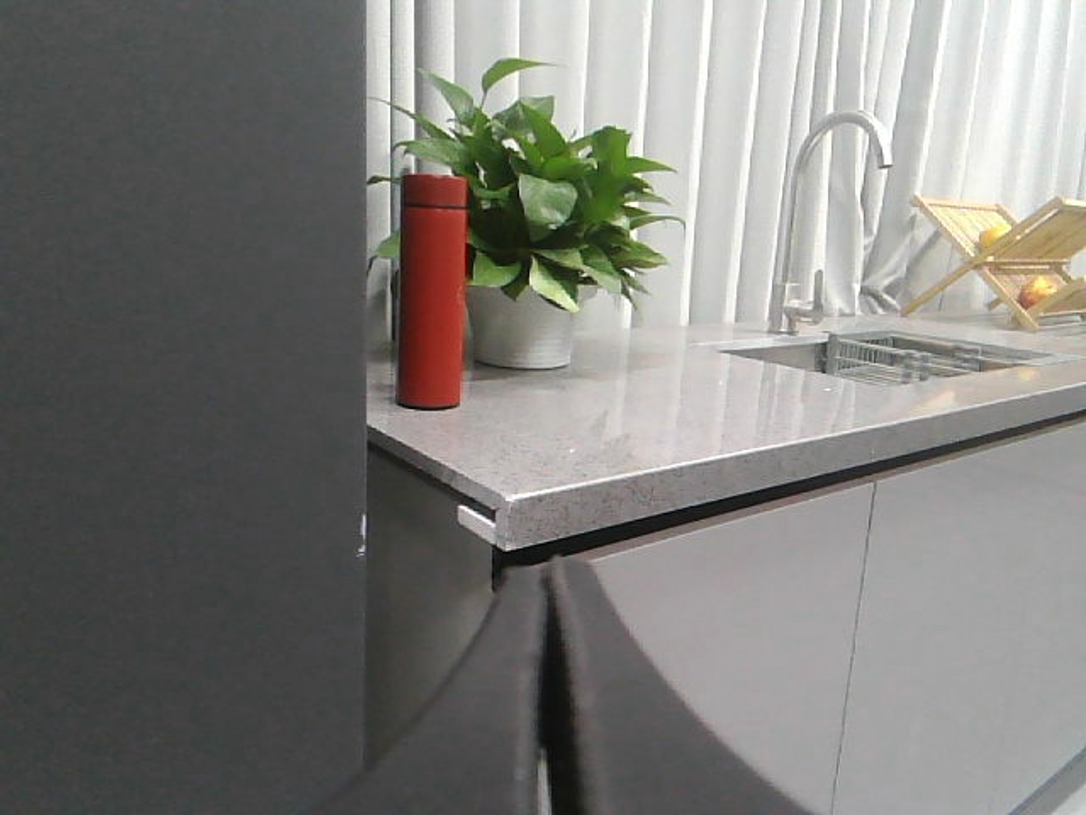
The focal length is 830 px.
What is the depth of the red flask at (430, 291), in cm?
91.8
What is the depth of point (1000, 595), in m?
1.276
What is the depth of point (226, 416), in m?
0.452
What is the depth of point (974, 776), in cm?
135.2
